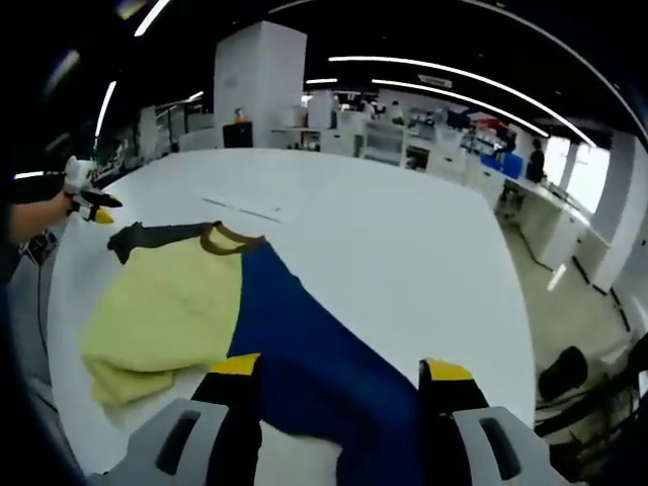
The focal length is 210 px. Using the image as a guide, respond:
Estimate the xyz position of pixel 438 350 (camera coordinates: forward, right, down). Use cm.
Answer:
(19.1, 10.9, 9.6)

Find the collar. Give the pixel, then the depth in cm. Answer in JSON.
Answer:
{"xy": [225, 240], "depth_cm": 31.9}

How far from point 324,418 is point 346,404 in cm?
2.2

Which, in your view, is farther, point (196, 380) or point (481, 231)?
point (481, 231)

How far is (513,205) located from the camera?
2.39 metres

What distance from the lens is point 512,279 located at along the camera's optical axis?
0.28 m

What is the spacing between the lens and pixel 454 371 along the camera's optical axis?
0.277 feet

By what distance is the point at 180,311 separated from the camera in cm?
20.2

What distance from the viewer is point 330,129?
205.4cm

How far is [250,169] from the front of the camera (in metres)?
0.66

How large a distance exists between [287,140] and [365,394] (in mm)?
3133

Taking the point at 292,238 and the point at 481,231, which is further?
the point at 481,231

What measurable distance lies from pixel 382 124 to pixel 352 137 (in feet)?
1.12

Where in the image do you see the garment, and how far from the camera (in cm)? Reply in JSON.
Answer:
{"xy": [263, 334], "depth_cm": 19.5}

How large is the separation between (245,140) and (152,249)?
257.2 centimetres

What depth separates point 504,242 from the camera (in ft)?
1.26

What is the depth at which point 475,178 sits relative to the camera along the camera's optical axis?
162.5 cm

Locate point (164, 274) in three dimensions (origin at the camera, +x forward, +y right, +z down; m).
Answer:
(0.244, -0.252, 0.024)

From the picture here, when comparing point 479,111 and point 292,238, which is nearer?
point 292,238
